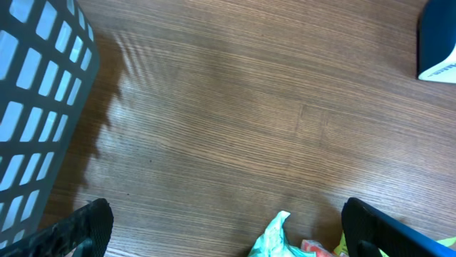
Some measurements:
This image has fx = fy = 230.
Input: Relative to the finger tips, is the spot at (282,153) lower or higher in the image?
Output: In the image, the spot at (282,153) appears higher than the finger tips.
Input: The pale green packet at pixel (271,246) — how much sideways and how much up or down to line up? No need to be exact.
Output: I'd say 2 inches to the right and 6 inches down.
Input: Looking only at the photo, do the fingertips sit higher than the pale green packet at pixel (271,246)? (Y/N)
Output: Y.
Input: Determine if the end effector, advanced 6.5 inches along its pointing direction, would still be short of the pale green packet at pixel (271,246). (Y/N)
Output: N
